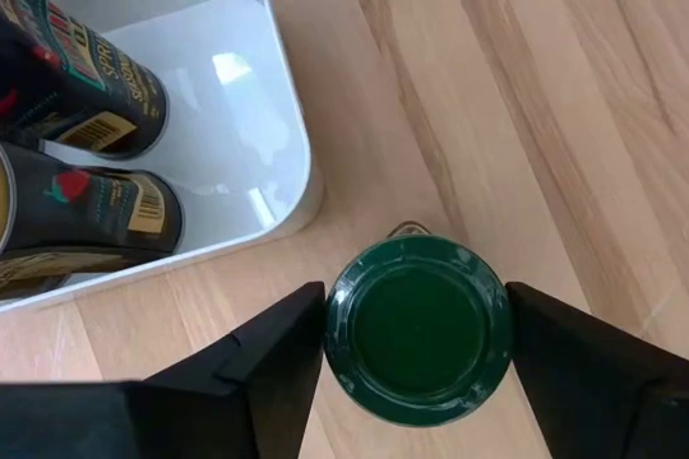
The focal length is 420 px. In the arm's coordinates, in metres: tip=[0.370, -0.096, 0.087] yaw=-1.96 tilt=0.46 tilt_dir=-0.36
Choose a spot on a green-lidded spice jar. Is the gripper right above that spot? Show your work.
Green-lidded spice jar: pixel (416, 329)
Spot straight below the gripper: (416, 305)
Gap right in the image ≈ -0.002 m
Gap up in the image ≈ -0.004 m
Image right, in the arm's axes = (cos(yaw), sin(yaw)) = (cos(-1.96), sin(-1.96)) = (-0.379, -0.925)
Image up, in the arm's axes = (-sin(yaw), cos(yaw)) = (0.925, -0.379)
Move = gap right * image right + gap up * image up = -0.002 * (-0.379, -0.925) + (-0.004) * (0.925, -0.379) = (-0.003, 0.003) m
New position = tip + move = (0.370, -0.096) + (-0.003, 0.003) = (0.367, -0.093) m
Length of the move = sqrt((-0.003)^2 + 0.003^2) = 0.004 m
Lined up (within 0.02 m)? 0.004 < 0.02, so yes
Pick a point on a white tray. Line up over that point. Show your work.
White tray: pixel (292, 166)
Spot straight below the gripper: (416, 305)
Gap right in the image ≈ -0.054 m
Gap up in the image ≈ 0.062 m
Image right, in the arm's axes = (cos(yaw), sin(yaw)) = (cos(-1.96), sin(-1.96)) = (-0.379, -0.925)
Image up, in the arm's axes = (-sin(yaw), cos(yaw)) = (0.925, -0.379)
Move = gap right * image right + gap up * image up = -0.054 * (-0.379, -0.925) + 0.062 * (0.925, -0.379) = (0.078, 0.026) m
New position = tip + move = (0.370, -0.096) + (0.078, 0.026) = (0.448, -0.070) m
Length of the move = sqrt(0.078^2 + 0.026^2) = 0.082 m
Lined up to begin with (within 0.02 m)? 0.082 >= 0.02, so no
